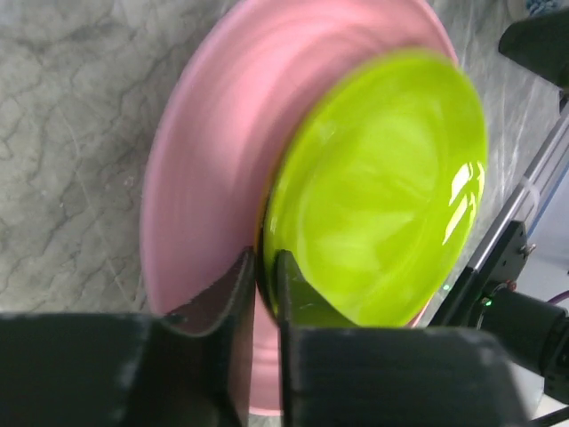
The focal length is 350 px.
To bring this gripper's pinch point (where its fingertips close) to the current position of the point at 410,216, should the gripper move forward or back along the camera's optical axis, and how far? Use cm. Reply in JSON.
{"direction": "forward", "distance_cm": 5.4}

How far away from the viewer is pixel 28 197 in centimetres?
10.6

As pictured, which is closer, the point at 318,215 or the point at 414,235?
the point at 318,215

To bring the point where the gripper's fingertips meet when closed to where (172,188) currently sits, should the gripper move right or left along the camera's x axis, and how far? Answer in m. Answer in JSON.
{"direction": "left", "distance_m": 0.034}

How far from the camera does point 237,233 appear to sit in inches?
5.72

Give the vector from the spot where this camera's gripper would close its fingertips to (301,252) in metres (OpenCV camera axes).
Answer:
(0.014, -0.001, 0.012)

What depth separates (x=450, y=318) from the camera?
31.6 cm

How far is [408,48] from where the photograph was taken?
0.17 metres

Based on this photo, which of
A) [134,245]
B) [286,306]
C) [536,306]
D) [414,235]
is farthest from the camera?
[536,306]

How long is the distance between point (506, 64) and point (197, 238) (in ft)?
0.95

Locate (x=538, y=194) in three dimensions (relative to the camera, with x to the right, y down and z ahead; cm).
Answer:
(28.4, -2.4, 38.3)

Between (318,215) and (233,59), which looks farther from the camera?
(318,215)

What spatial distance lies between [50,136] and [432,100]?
16.4 centimetres

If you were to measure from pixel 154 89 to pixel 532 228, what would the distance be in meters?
0.44

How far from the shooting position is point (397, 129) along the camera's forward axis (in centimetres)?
17.6

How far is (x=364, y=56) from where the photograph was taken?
0.528 feet

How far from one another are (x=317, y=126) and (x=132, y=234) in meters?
0.08

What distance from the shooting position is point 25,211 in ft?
0.35

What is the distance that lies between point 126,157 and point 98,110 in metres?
0.02

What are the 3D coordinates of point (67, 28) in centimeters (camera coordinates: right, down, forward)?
(-6.5, -5.6, 10.3)

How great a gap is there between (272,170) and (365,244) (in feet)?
0.24

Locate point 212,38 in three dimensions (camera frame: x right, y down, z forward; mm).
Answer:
(-26, -65, 126)

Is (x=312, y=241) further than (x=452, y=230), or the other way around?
(x=452, y=230)

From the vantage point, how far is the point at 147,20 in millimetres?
115

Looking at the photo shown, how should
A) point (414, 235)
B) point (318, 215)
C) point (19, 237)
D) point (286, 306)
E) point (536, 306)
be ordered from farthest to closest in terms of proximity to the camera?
point (536, 306) > point (414, 235) > point (318, 215) > point (19, 237) > point (286, 306)

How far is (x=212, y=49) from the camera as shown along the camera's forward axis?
0.12 m

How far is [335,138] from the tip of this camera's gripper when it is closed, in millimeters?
59
